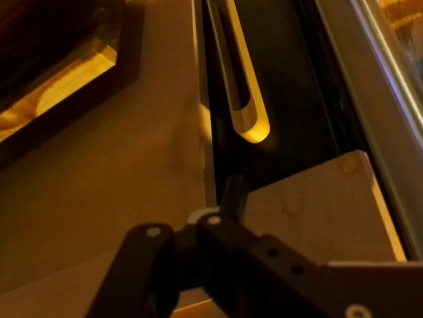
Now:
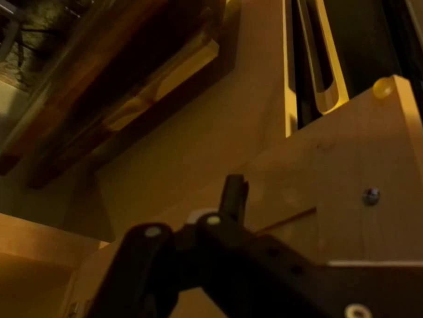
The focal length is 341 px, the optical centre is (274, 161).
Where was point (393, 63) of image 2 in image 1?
[312, 82]
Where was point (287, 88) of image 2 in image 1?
[200, 104]
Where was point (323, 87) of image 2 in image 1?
[239, 105]
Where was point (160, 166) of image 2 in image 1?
[46, 194]
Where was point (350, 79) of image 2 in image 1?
[268, 96]
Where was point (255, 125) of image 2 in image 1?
[164, 146]
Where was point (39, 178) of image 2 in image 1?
out of view
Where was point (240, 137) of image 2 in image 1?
[146, 160]
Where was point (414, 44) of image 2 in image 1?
[332, 63]
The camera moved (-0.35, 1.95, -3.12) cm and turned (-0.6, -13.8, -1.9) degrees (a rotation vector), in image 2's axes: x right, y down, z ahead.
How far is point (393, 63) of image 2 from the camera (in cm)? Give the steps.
Match in image 1: (312, 82)
Lens distortion: small
Corrected for the turn = (312, 82) rotated by (0.6, 13.8, 1.9) degrees = (402, 76)
Parallax in y = 76 - 63 = 13 px
Pixels from centre = 76 - 161 = -85 px
Depth = (focal length · move down - pixels from centre · move ahead) / parallax = (341 · 1.95 - (-85) · (-3.12)) / 13 = (664.95 - 265.2) / 13 = 399.75 / 13 = 30.8 cm
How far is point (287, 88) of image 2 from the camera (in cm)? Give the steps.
Match in image 1: (200, 104)
Lens distortion: small
Corrected for the turn = (200, 104) rotated by (0.6, 13.8, 1.9) degrees = (285, 101)
Parallax in y = 101 - 88 = 13 px
Pixels from centre = 101 - 161 = -60 px
Depth = (focal length · move down - pixels from centre · move ahead) / parallax = (341 · 1.95 - (-60) · (-3.12)) / 13 = (664.95 - 187.2) / 13 = 477.75 / 13 = 36.8 cm
